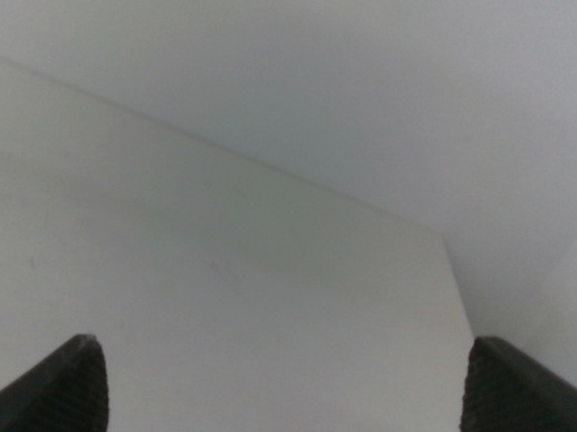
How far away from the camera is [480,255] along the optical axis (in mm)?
694

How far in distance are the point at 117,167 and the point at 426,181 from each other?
1.086 feet

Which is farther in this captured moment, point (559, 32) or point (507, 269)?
point (507, 269)

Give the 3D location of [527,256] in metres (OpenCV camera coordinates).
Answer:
(0.269, 0.046, 0.689)

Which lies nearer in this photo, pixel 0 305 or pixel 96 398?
pixel 96 398

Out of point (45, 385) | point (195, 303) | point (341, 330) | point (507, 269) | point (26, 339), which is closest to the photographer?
point (45, 385)

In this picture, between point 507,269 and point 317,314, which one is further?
point 507,269

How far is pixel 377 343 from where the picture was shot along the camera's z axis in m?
0.458

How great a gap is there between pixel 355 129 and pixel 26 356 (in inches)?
16.38

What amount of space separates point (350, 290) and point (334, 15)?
26.7cm

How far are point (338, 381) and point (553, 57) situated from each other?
1.260 feet

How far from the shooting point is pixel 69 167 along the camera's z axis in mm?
480

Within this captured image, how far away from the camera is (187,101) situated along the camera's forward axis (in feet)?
2.075

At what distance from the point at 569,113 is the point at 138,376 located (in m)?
0.491

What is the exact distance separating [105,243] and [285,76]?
282 millimetres

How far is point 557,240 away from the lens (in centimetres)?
67.5

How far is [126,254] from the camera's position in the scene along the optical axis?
42.0 centimetres

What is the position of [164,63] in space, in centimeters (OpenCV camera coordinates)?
(-12.9, -15.9, 61.4)

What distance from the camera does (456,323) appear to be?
1.751ft

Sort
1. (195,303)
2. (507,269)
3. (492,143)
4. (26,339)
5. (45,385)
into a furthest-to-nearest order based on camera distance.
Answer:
(507,269) → (492,143) → (195,303) → (26,339) → (45,385)

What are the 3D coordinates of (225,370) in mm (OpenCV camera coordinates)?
(-39, 96, 369)

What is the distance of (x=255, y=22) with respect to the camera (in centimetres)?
58.6

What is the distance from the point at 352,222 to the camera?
2.005ft
